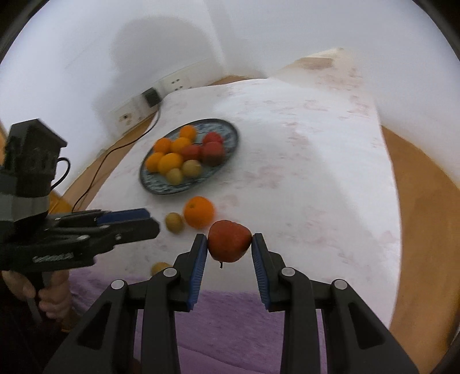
Is it true that the part of the blue patterned plate at pixel <155, 183> is anywhere but the right half of the image?
Yes
If a printed copy of the photo were rotated by 180 degrees twice, where would the blue patterned plate at pixel <155, 183> be, left or right?
Left
Suppose a depth sensor read the yellow-green fruit at pixel <192, 167> as exactly as far away as the red fruit at pixel <229, 239>, and the reading for the red fruit at pixel <229, 239> was accurate. Was the reading for the yellow-green fruit at pixel <192, 167> too high or too low?
Too low
